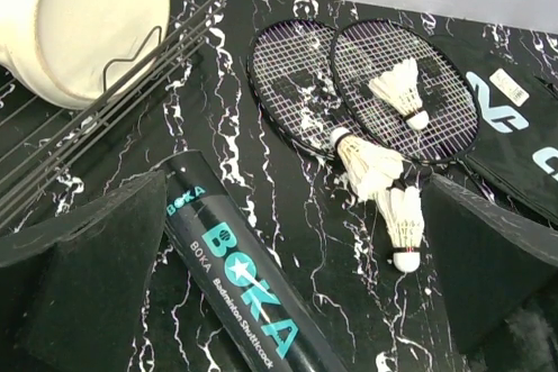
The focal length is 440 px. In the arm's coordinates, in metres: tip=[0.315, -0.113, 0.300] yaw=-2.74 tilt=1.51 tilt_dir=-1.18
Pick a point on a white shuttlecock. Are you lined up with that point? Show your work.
White shuttlecock: at (395, 85)
Going straight down, the gripper lands at: (205, 346)
Error right in the image: about 0.178 m
Error up in the image: about 0.281 m
Image right, in the arm's axes = (cos(yaw), sin(yaw)) = (cos(-2.74), sin(-2.74)) = (-0.920, -0.391)
Image up, in the arm's axes = (-sin(yaw), cos(yaw)) = (0.391, -0.920)
Move = error right * image right + error up * image up = 0.178 * (-0.920, -0.391) + 0.281 * (0.391, -0.920) = (-0.054, -0.328) m
Goal = tip + move = (0.315, -0.113) + (-0.054, -0.328) = (0.261, -0.441) m
Length of the move = sqrt((-0.054)^2 + (-0.328)^2) = 0.332 m
Lined up (within 0.02 m)? 0.332 >= 0.02, so no
